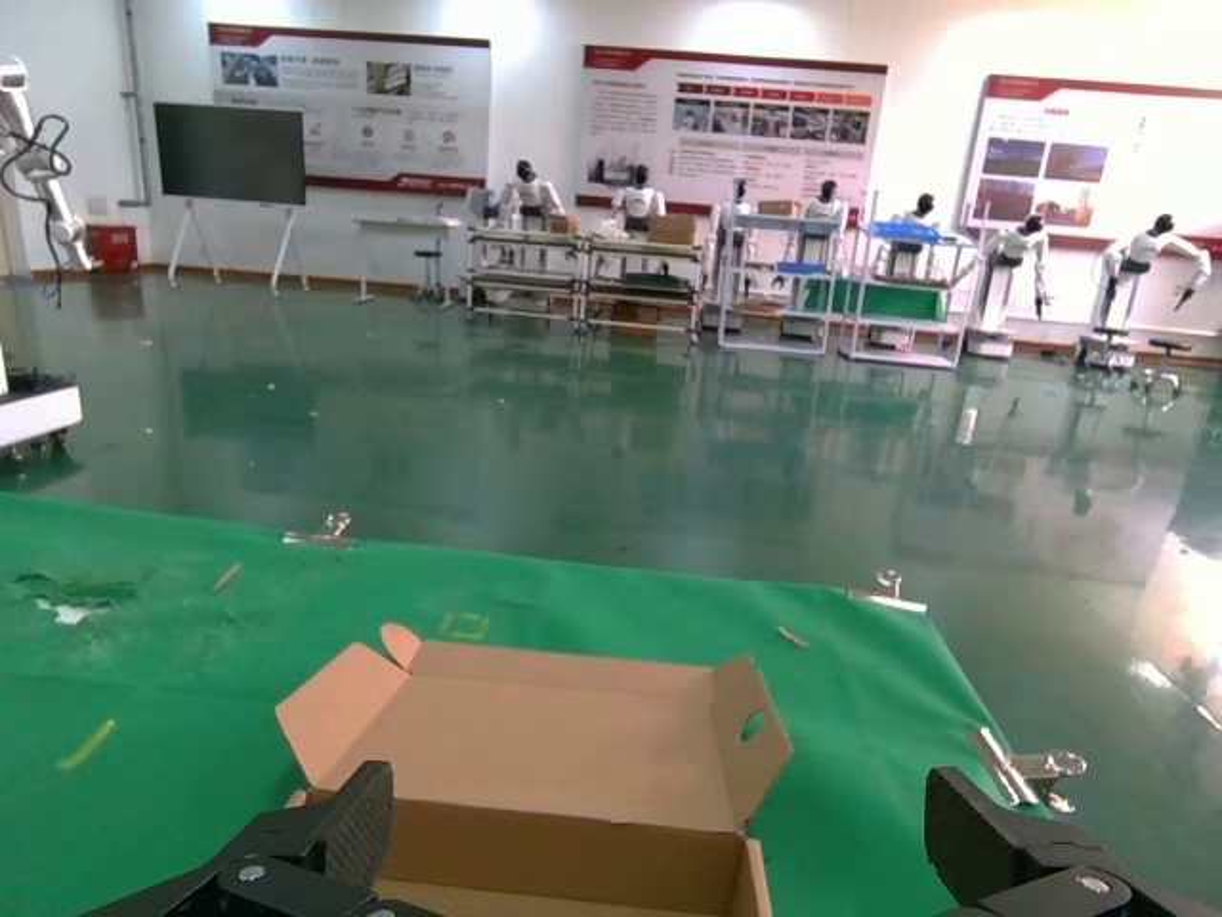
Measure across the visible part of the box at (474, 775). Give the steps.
Real size ~ 25.3 cm
Edge pixels: (297, 759), (759, 802)
Size in the image = sqrt((759 - 297)**2 + (802 - 759)**2) = 464 px
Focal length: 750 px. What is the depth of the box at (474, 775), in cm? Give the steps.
Depth = focal length * real size / size in the image = 750 * 25.3 / 464 = 40.9 cm
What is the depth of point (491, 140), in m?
6.14
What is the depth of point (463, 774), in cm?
45.0
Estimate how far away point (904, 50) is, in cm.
567.6
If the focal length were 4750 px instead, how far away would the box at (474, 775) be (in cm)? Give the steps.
Depth = focal length * real size / size in the image = 4750 * 25.3 / 464 = 259.0 cm
